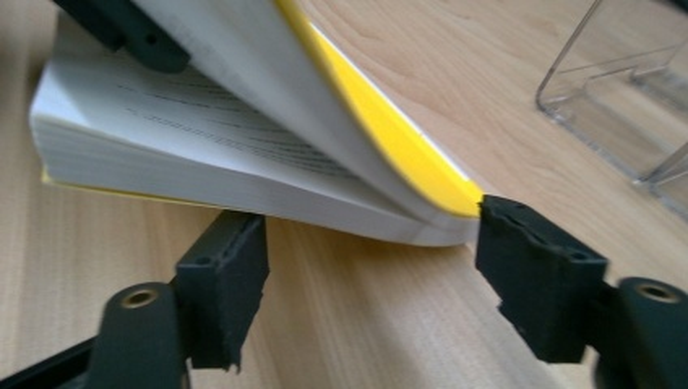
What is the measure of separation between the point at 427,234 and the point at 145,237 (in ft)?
0.370

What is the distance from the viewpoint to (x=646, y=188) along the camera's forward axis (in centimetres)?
19.0

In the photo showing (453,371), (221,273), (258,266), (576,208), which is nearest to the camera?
(221,273)

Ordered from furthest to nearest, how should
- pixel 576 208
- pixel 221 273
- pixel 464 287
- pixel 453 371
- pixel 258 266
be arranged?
1. pixel 576 208
2. pixel 464 287
3. pixel 453 371
4. pixel 258 266
5. pixel 221 273

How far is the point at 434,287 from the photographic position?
142 mm

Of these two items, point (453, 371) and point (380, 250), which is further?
point (380, 250)

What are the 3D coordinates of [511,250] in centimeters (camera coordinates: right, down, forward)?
(3.9, 1.3, 8.2)

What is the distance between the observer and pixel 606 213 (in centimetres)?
17.7

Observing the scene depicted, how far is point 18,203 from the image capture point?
148 millimetres

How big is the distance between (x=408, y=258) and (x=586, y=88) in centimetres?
20.5

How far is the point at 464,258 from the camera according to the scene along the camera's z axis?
0.152 m

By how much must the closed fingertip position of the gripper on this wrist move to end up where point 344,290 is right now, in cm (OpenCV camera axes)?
(-0.8, 3.1, 2.5)

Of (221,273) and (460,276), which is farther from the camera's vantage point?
(460,276)

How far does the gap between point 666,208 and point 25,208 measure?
0.997 feet

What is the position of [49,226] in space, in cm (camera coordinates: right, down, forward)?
(-12.0, 1.3, 14.3)

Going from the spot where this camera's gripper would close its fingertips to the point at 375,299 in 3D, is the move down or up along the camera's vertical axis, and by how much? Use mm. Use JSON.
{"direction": "down", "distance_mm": 34}

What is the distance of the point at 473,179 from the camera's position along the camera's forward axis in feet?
0.597

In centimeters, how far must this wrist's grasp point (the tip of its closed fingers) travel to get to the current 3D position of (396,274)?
4.3

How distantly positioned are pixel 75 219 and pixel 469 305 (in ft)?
0.542

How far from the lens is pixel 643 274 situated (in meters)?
0.156

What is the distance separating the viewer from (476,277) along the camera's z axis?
0.147 meters

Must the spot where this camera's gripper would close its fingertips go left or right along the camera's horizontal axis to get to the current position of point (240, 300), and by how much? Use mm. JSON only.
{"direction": "left", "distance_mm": 30}

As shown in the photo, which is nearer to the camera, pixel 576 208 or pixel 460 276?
pixel 460 276

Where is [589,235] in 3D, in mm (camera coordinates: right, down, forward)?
(117, 20, 167)

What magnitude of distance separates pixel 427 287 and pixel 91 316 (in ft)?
0.405

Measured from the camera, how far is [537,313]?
74mm

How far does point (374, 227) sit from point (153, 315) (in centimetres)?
7.0
